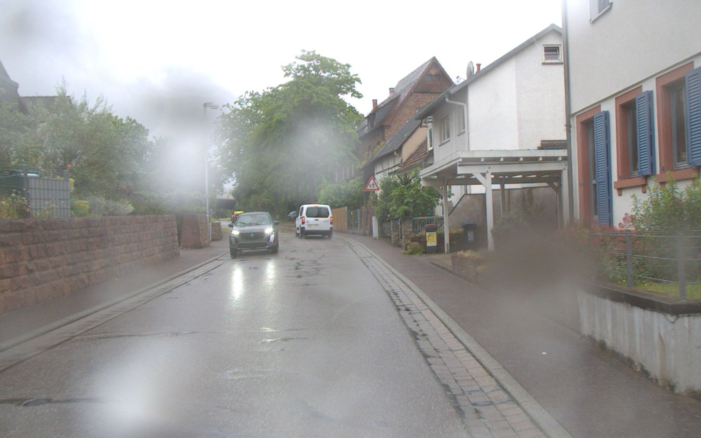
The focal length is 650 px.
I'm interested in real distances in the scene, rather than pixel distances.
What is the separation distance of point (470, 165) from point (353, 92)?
4778 centimetres

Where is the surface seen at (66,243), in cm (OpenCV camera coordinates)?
(-564, 46, 1312)

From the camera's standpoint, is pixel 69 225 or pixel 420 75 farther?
pixel 420 75

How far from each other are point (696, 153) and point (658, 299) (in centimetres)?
513

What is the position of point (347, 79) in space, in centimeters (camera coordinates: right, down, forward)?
(-23, -1256, 6115)

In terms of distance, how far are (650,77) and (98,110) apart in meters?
14.6

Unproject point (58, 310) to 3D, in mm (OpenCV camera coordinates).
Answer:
(-4791, 1435, 10859)

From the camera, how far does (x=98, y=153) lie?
61.6ft

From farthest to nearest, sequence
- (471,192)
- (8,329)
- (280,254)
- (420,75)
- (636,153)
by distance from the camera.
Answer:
1. (420,75)
2. (471,192)
3. (280,254)
4. (636,153)
5. (8,329)

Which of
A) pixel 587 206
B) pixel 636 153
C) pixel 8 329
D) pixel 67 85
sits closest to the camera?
pixel 8 329

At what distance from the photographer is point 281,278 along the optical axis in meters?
14.9

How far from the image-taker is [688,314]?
508 centimetres

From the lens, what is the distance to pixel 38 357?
7798 millimetres

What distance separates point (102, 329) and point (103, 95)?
11.5 m

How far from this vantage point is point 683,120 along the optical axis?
34.8 feet

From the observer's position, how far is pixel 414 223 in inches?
1061

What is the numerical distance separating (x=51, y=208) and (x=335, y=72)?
5002 cm

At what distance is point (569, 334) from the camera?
24.7 ft

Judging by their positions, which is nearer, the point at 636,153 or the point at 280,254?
the point at 636,153

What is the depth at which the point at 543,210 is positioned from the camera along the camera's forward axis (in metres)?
22.4

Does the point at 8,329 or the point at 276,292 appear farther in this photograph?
the point at 276,292

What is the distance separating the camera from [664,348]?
5.38 meters

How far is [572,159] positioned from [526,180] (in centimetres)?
681
